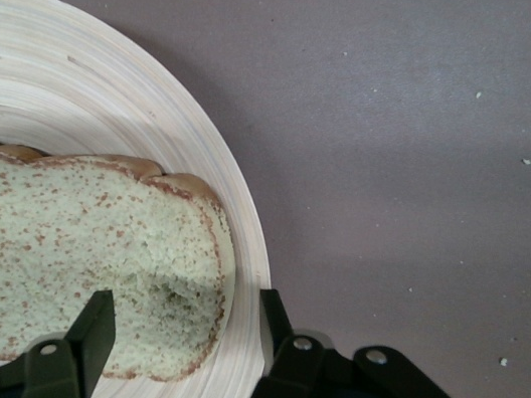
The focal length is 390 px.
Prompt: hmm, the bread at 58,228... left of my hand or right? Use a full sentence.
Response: Aligning the TCP with the bread at 58,228 requires a shift to the left.

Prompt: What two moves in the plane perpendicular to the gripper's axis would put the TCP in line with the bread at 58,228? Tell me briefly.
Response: The gripper should go 6.2 centimetres left and 2.7 centimetres up.

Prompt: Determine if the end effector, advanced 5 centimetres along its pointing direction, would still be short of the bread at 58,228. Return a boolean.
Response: false

